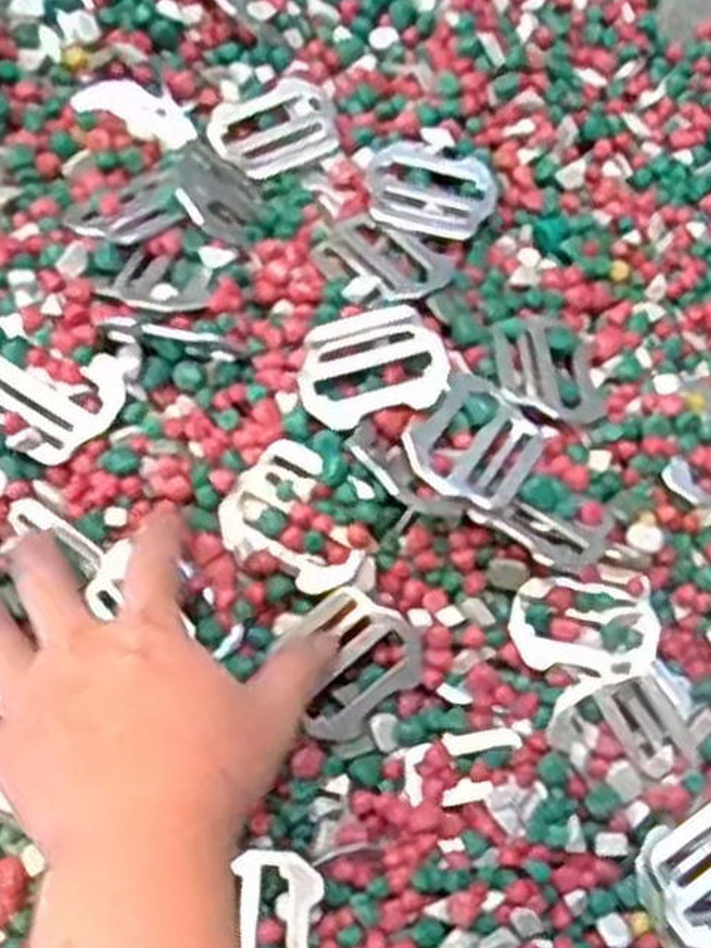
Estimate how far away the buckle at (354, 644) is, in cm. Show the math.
Endpoints: (306, 729), (418, 633)
Actual size ≈ 5.8 cm
Size in the image = √((418 - 306)² + (729 - 633)²) = 148 px
Focal length ≈ 1170 px
Depth = focal length × actual size / size in the image = 1170 × 5.8 / 148 = 45.9 cm
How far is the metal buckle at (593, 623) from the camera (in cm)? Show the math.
Endpoints: (508, 619), (660, 643)
Actual size ≈ 6.1 cm
Size in the image = √((660 - 508)² + (643 - 619)²) = 154 px
Depth = focal length × actual size / size in the image = 1170 × 6.1 / 154 = 46.3 cm
